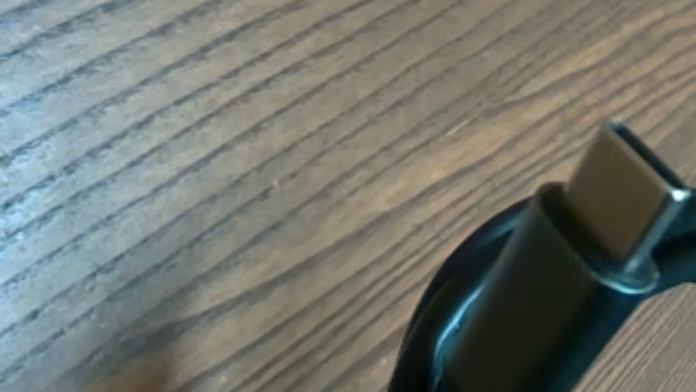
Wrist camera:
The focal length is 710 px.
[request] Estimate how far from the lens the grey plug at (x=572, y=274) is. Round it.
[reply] 6 cm.
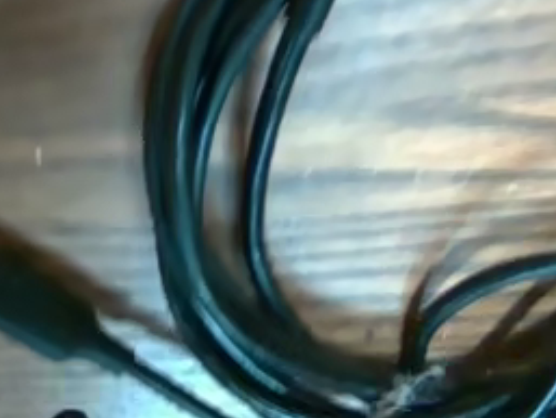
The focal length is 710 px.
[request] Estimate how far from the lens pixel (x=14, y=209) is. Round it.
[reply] 14 cm.
